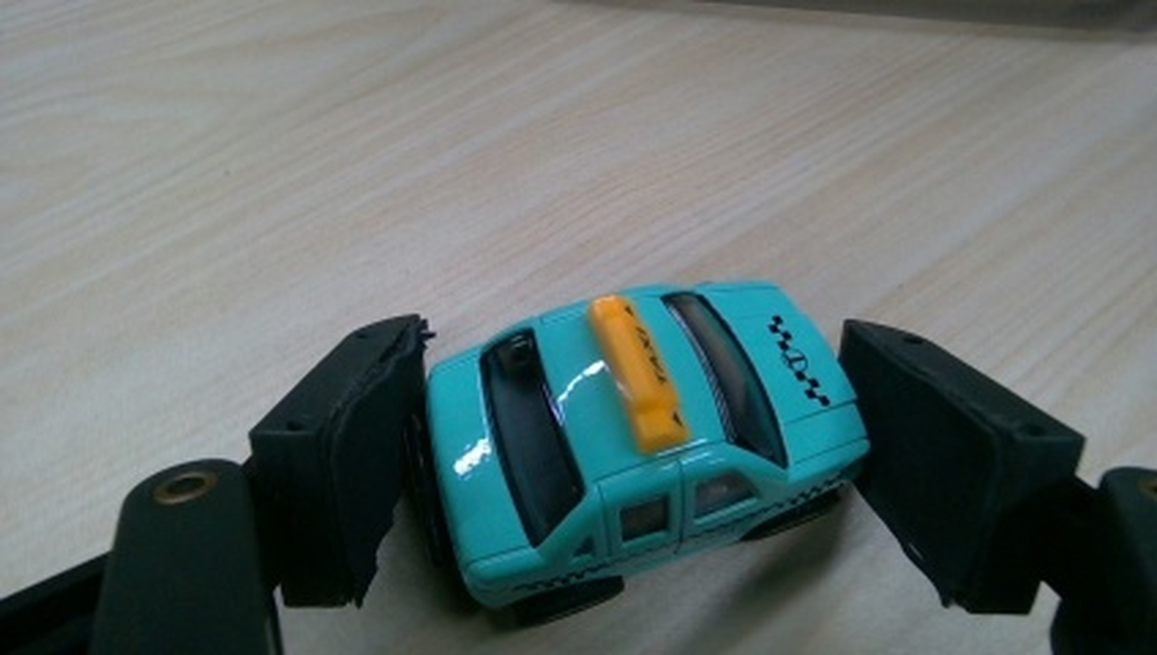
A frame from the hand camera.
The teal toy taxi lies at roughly 2.6 inches from the camera.
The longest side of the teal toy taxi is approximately 2.3 inches.
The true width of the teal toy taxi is 1.4 inches.
